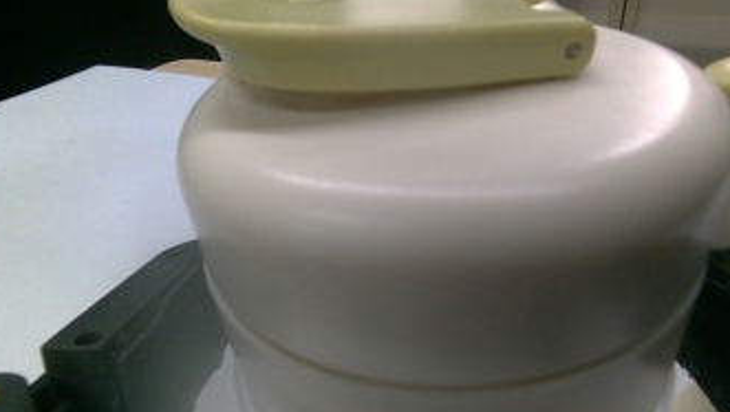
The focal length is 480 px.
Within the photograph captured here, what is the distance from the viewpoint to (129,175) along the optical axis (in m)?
0.31

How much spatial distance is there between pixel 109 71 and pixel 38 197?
273 mm

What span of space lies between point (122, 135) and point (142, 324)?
1.143 feet

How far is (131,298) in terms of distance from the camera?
0.07 metres

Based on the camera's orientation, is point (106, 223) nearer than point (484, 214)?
No

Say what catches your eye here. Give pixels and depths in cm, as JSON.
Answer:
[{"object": "cream lid", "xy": [455, 236], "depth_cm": 3.9}]

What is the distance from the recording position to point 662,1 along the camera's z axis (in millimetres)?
1151

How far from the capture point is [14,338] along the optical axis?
0.655ft

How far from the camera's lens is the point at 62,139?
1.229 ft

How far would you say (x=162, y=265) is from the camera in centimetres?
7.8

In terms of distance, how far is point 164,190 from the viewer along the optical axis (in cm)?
29.1

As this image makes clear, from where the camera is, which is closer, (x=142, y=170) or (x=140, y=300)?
(x=140, y=300)

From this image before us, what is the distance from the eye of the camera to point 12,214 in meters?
0.28

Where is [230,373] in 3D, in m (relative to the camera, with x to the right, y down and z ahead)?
(-0.047, 0.059, 0.170)

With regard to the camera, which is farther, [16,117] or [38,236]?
[16,117]

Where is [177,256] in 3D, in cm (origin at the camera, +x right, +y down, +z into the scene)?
(-3.0, 0.8, 7.9)
